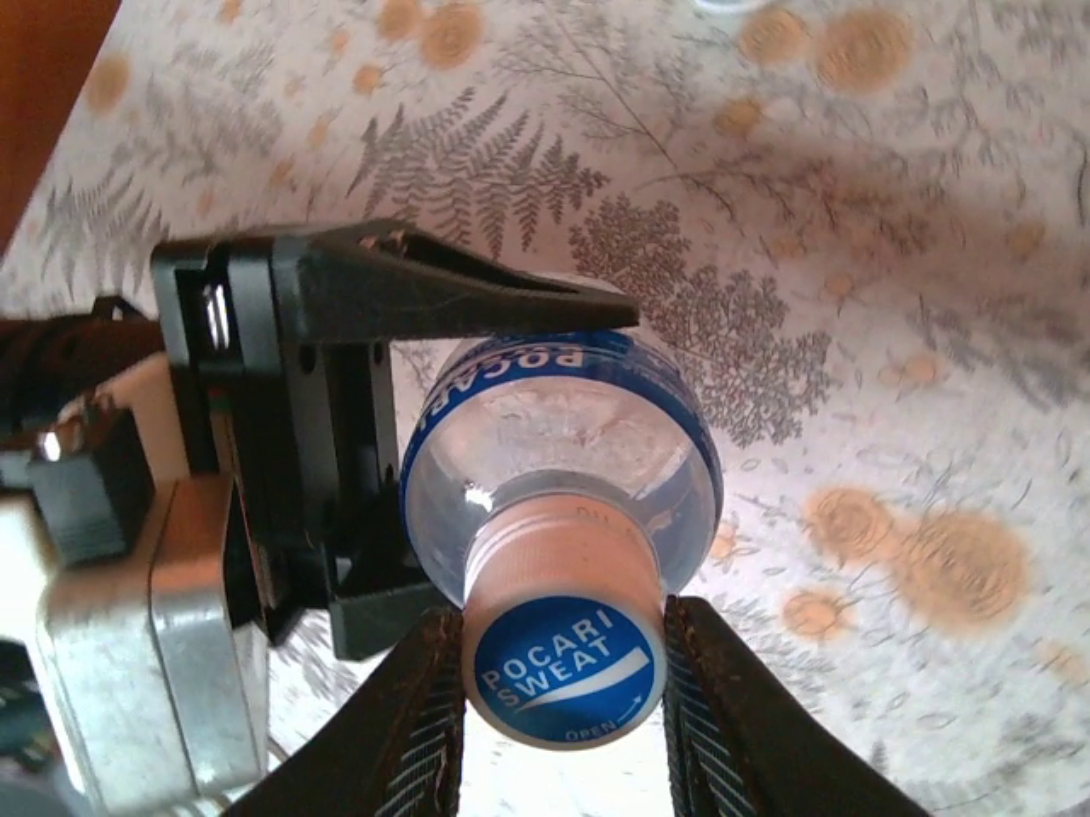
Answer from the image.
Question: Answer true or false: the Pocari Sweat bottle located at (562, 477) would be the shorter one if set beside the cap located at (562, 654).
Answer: false

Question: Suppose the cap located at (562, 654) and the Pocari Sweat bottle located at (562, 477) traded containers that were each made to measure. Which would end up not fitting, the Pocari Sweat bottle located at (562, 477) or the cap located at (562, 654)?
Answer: the Pocari Sweat bottle

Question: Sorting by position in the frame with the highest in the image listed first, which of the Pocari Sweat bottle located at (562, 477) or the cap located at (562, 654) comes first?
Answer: the Pocari Sweat bottle

